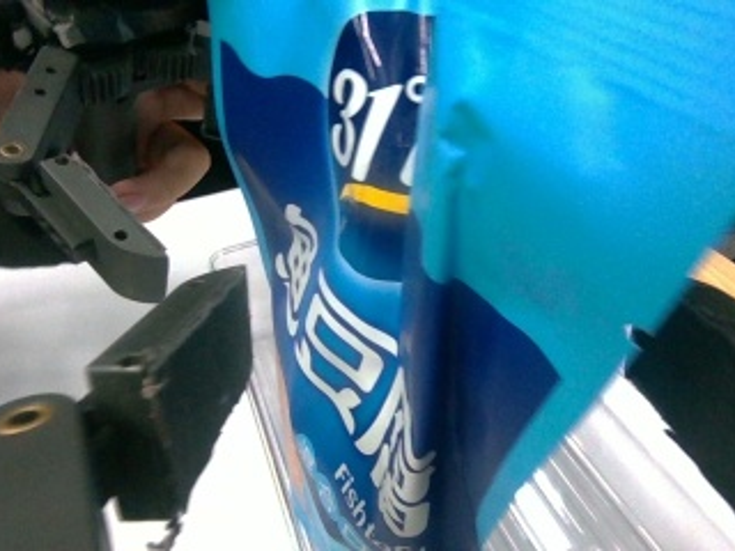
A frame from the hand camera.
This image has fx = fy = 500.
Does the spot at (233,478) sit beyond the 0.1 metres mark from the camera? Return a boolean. true
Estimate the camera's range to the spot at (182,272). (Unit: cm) roughly 40.3 centimetres
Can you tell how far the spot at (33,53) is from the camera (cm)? roughly 16.2 centimetres
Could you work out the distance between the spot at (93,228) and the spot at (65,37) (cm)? roughly 7.1 centimetres
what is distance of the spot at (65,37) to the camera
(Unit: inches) roughly 6.2 inches
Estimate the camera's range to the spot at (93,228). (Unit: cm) roughly 12.9 centimetres
